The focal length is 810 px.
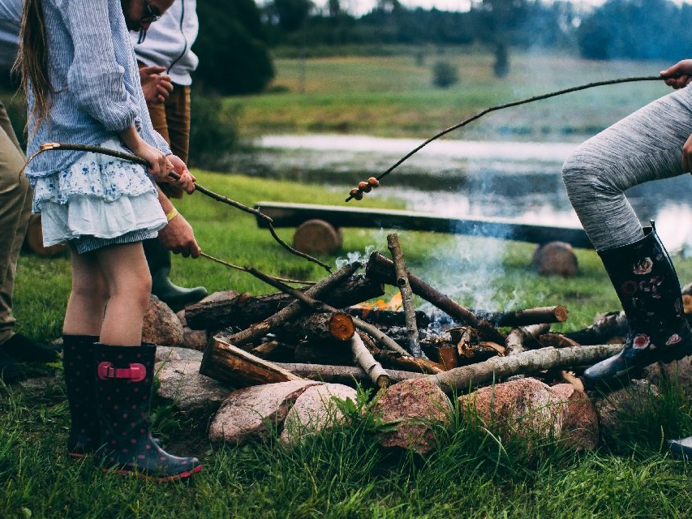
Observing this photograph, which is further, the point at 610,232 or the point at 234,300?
the point at 234,300

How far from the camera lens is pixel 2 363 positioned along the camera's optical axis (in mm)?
3693

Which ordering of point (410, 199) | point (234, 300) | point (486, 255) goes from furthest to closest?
1. point (410, 199)
2. point (486, 255)
3. point (234, 300)

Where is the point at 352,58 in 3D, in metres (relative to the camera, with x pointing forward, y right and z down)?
(31.99, 0.26, -7.89)

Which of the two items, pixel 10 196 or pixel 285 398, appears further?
pixel 10 196

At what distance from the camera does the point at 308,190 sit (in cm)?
1437

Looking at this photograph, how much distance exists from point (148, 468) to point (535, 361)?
5.18 ft

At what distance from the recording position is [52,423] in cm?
318

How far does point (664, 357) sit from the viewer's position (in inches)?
123

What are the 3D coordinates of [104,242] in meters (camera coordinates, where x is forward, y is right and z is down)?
(2.59, -0.76, -0.05)

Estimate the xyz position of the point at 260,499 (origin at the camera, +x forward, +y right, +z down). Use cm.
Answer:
(252, -26, 74)

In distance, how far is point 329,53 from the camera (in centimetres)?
3246

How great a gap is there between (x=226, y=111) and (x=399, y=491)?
1822 cm

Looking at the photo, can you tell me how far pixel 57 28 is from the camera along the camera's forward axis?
2516 mm

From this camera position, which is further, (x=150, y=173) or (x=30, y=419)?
(x=30, y=419)

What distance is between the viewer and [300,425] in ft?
9.06

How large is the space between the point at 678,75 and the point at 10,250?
9.92 feet

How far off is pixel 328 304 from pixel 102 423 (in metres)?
1.24

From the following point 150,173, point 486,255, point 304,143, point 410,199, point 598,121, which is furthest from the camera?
point 304,143

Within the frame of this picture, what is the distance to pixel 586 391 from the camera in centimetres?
333

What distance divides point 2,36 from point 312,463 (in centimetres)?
227

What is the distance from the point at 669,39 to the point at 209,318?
7967mm

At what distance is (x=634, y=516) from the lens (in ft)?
8.27
